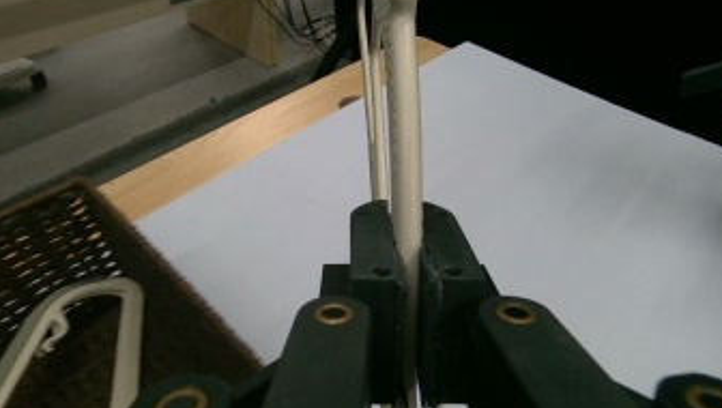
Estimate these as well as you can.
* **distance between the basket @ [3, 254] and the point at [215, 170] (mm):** 259
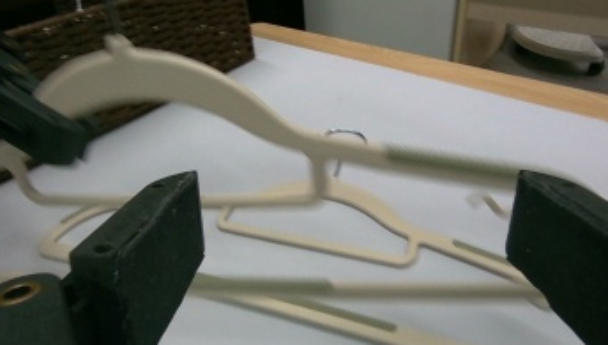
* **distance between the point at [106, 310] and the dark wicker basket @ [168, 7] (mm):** 440
